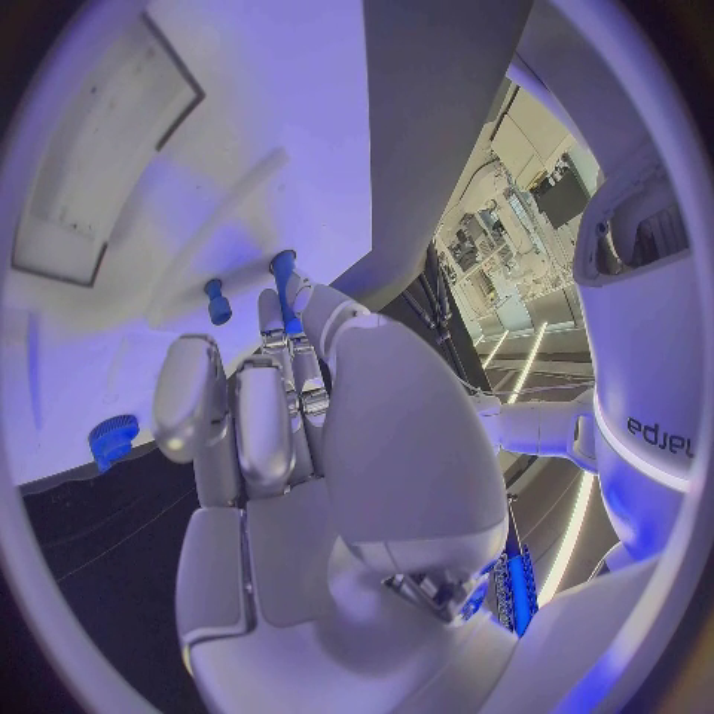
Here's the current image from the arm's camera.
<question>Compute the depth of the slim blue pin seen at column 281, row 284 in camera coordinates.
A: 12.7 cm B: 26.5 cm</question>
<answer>A</answer>
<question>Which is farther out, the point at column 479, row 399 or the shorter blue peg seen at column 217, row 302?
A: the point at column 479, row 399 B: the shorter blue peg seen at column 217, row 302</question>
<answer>A</answer>
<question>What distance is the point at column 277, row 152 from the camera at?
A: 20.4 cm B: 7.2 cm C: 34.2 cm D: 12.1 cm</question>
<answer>B</answer>
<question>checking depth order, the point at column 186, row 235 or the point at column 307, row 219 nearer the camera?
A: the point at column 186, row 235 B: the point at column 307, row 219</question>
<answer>A</answer>
